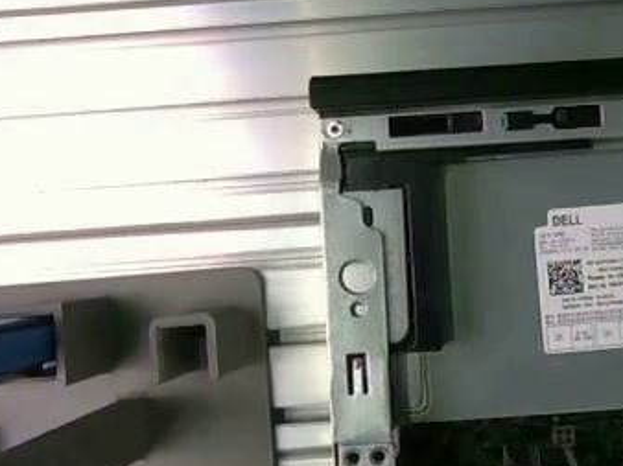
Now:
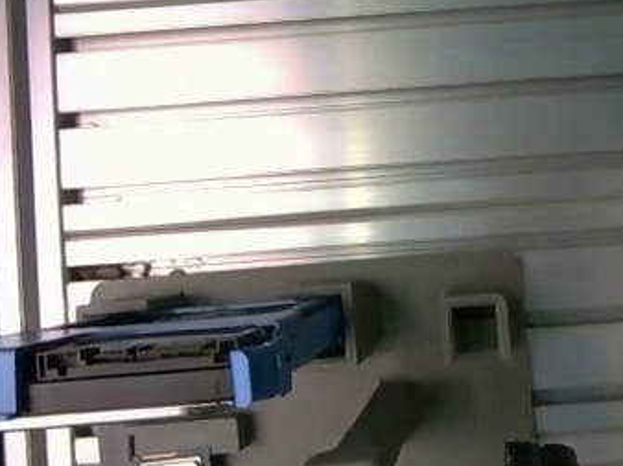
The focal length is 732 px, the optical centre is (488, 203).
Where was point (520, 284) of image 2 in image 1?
[259, 302]
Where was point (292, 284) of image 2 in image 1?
[30, 302]
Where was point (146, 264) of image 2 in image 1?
out of view
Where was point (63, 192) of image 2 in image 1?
out of view
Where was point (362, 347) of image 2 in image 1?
[81, 366]
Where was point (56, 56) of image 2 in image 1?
out of view
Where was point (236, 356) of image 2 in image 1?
out of view
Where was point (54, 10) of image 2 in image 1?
out of view
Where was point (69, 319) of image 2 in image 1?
out of view
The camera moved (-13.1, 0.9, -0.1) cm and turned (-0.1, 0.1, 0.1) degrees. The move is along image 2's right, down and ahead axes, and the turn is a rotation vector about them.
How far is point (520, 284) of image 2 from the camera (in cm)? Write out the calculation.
Match in image 1: (259, 302)
Lens distortion: small
Corrected for the turn = (259, 302) rotated by (0.1, -0.1, -0.1) degrees = (258, 301)
Disparity in x = 258 − 520 = -262 px
Pixels from centre = 258 − 488 = -230 px
Depth = (focal length × move right − pixels from centre × move ahead) / disparity = (732 × (-13.1) − (-230) × (-0.1)) / (-262) = (-9589.2 − 23) / (-262) = -9612.2 / (-262) = 36.7 cm
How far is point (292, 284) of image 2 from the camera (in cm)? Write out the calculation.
Match in image 1: (30, 302)
Lens distortion: small
Corrected for the turn = (30, 302) rotated by (0.1, -0.1, -0.1) degrees = (29, 302)
Disparity in x = 29 − 292 = -263 px
Pixels from centre = 29 − 488 = -459 px
Depth = (focal length × move right − pixels from centre × move ahead) / disparity = (732 × (-13.1) − (-459) × (-0.1)) / (-263) = (-9589.2 − 45.9) / (-263) = -9635.1 / (-263) = 36.6 cm
